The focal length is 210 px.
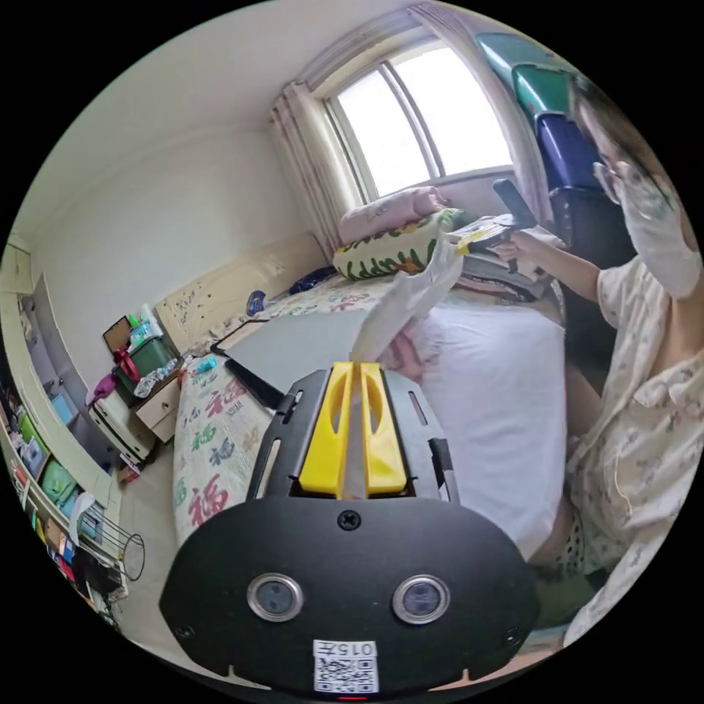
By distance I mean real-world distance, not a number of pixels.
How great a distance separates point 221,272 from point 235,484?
9.901ft

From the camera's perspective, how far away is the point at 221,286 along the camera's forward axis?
8.075 ft

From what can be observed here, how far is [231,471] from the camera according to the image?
1.570 feet

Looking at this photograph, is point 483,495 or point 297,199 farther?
point 297,199

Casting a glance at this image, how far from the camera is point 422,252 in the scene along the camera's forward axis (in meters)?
1.387

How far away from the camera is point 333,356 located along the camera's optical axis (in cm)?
78.7

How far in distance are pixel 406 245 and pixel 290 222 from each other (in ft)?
8.538

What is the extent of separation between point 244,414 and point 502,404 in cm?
79.7

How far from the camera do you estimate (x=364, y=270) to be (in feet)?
6.223

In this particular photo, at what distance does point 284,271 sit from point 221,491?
10.685 ft

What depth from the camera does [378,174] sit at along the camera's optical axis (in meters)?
2.189

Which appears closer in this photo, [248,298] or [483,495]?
[483,495]

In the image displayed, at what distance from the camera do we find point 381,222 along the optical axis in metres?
1.635

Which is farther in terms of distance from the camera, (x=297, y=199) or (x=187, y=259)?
(x=297, y=199)

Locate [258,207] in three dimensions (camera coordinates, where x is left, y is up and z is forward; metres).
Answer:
(1.555, 2.450, 2.605)

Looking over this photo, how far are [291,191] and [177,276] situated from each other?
2387 mm

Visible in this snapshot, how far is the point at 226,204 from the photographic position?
228.6cm

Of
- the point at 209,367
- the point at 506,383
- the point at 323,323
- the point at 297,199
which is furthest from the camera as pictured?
the point at 297,199

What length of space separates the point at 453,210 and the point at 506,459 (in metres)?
1.764

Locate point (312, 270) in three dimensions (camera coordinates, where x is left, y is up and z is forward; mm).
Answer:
(707, 1501, 3309)

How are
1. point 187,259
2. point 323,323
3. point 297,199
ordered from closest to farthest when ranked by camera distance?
point 323,323 → point 187,259 → point 297,199

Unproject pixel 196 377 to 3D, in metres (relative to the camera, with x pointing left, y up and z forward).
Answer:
(1.277, -0.152, 1.383)

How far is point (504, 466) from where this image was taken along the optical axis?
0.263 metres
